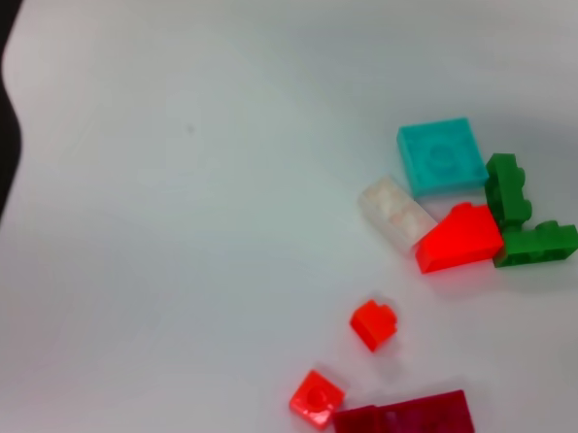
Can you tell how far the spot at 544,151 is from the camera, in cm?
About 27.3 cm.

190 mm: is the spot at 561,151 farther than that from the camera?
yes

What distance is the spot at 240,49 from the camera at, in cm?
Close to 29.1 cm.

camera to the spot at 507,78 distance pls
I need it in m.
I'd estimate 0.290 m.

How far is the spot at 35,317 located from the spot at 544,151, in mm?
My estimate is 230 mm.

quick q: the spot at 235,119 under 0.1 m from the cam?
no

